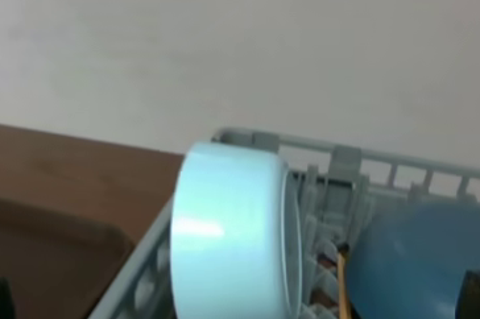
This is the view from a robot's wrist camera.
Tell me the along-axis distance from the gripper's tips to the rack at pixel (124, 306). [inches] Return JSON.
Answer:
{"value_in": 4.4}
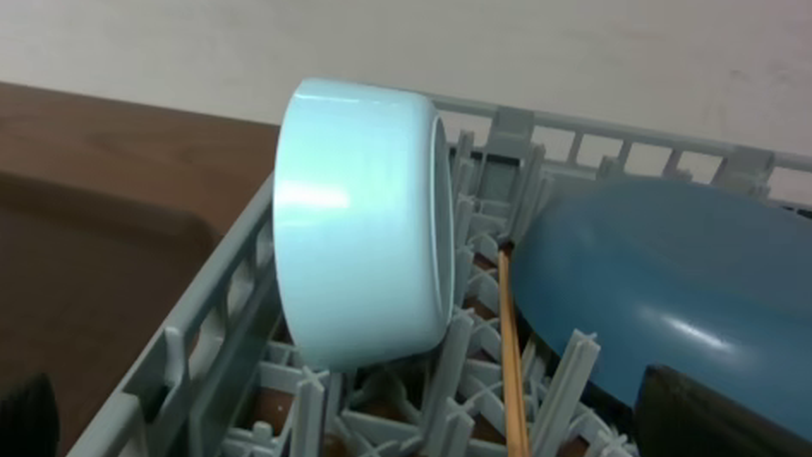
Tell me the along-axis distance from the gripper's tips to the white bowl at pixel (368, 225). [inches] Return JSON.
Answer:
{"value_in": 3.4}
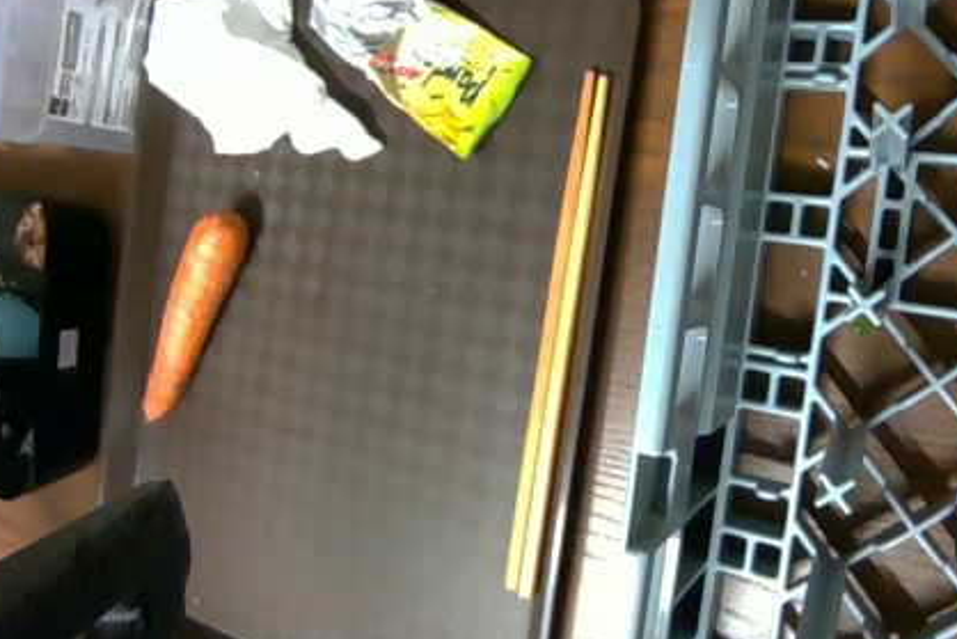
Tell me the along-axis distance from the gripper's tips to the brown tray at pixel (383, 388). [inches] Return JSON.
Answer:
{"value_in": 9.6}
